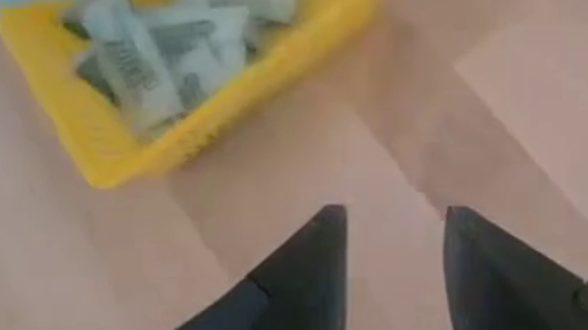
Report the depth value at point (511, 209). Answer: 24.0cm
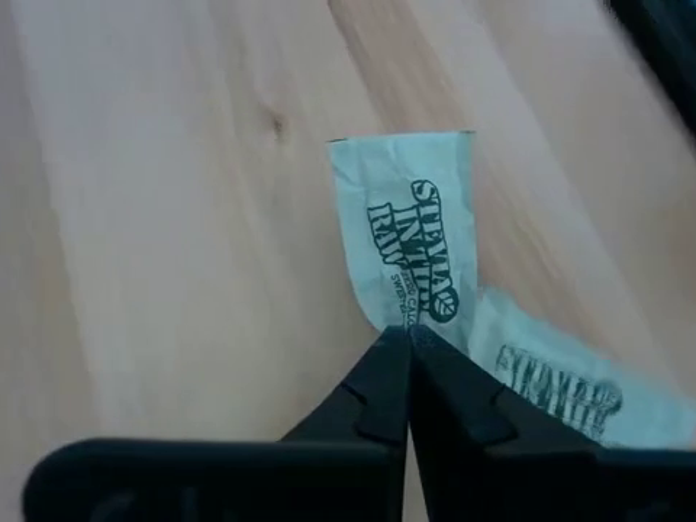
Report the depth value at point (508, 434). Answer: 6.0cm
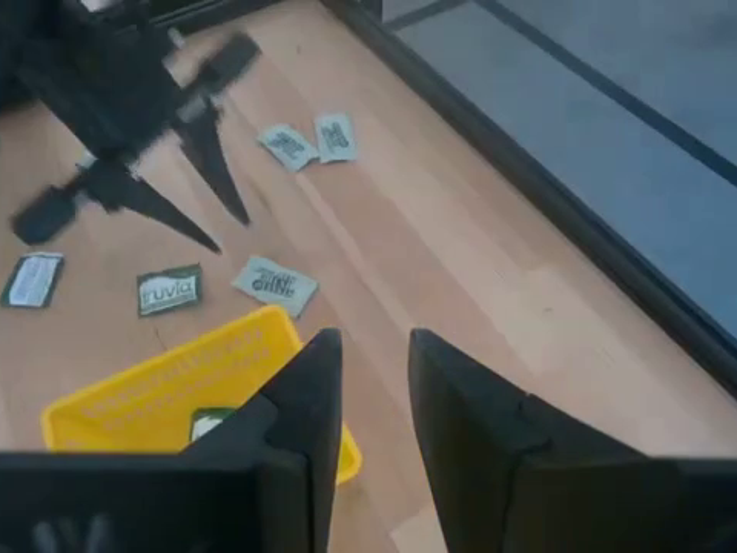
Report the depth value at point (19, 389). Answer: 32.7cm
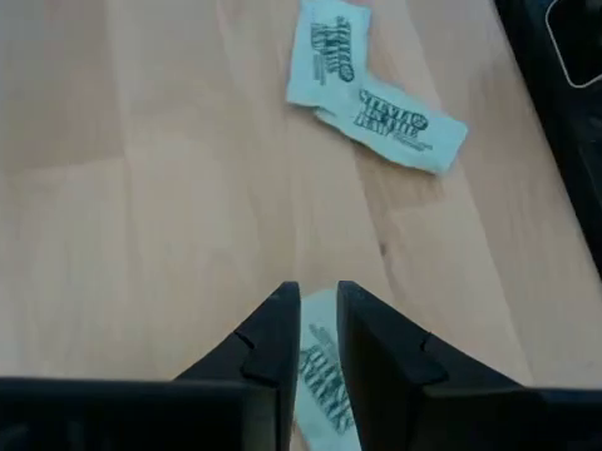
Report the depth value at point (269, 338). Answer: 7.1cm
